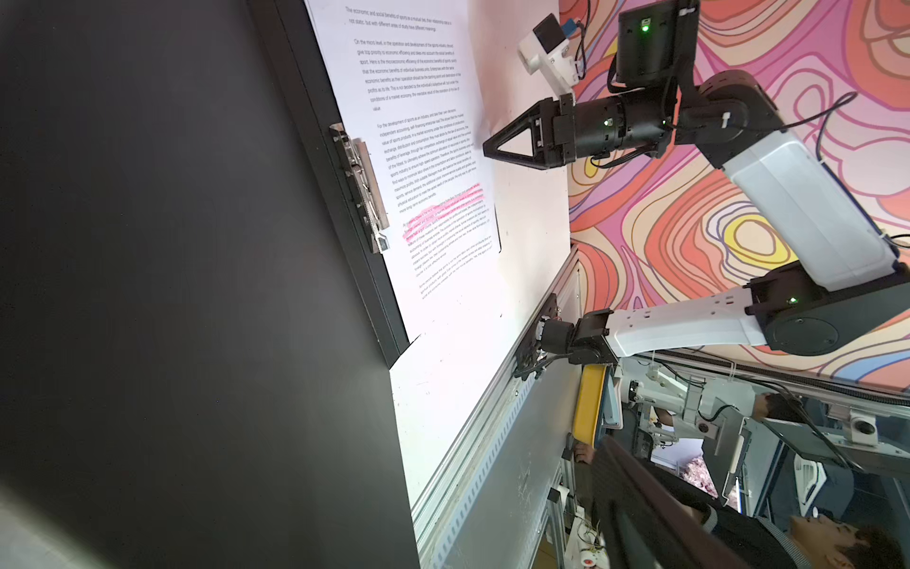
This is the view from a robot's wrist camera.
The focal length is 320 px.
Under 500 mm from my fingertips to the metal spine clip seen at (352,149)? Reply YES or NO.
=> YES
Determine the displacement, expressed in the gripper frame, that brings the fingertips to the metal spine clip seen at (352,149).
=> left 80 mm; up 61 mm; forward 213 mm
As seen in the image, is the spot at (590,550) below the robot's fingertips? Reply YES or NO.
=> YES
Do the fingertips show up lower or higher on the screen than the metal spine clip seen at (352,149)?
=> lower
